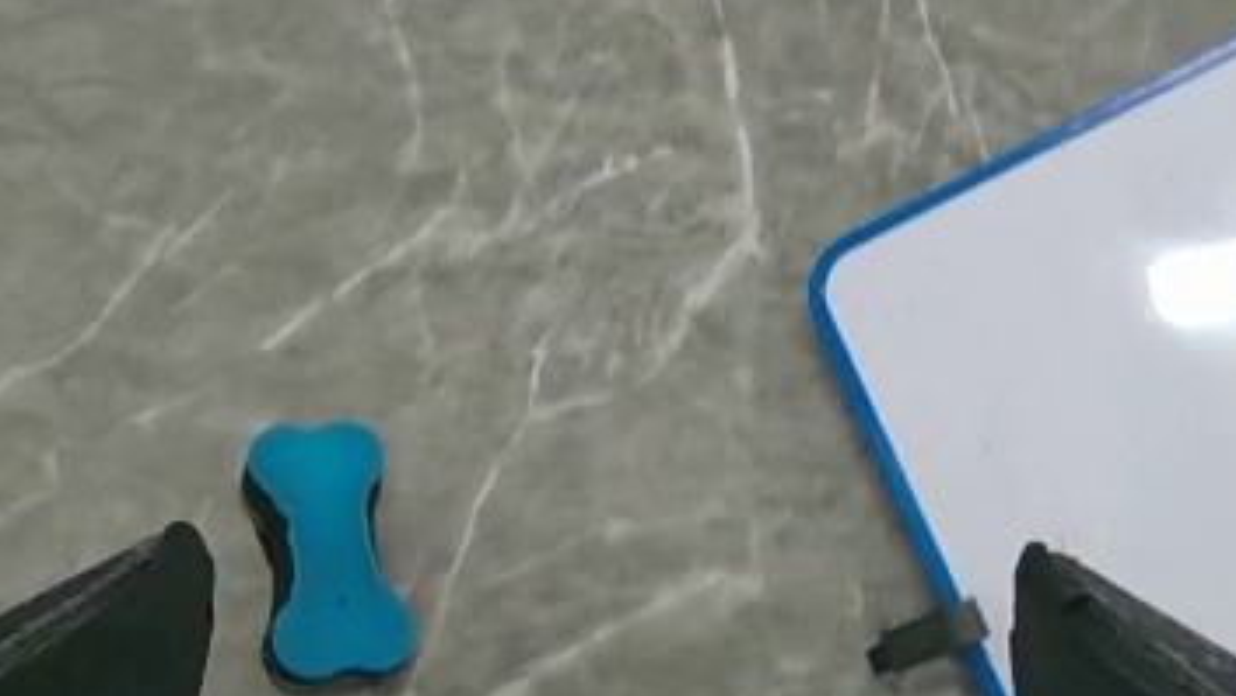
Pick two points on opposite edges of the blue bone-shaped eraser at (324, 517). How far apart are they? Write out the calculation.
Real size ≈ 7.1 cm
Edges: (314, 427), (344, 677)
Size in pixels = sqrt((344 - 314)^2 + (677 - 427)^2) = 252 px
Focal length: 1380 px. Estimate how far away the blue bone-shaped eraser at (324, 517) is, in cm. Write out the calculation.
Depth = focal length * real size / size in pixels = 1380 * 7.1 / 252 = 38.9 cm
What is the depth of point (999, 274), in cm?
44.4
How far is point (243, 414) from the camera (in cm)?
40.2
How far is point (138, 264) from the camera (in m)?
0.412
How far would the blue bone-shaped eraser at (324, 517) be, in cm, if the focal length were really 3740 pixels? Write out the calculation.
Depth = focal length * real size / size in pixels = 3740 * 7.1 / 252 = 105.4 cm
